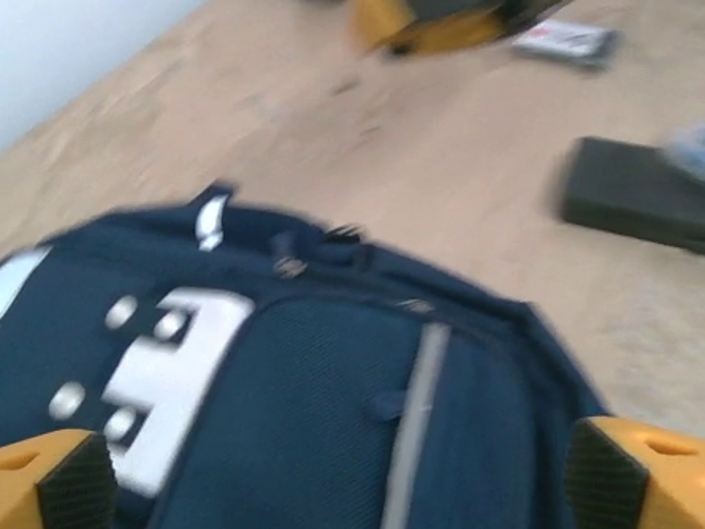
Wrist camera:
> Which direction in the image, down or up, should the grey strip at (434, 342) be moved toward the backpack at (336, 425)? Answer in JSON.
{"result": "down"}
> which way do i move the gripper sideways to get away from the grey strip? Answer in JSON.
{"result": "left"}
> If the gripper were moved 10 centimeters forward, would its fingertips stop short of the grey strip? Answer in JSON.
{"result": true}
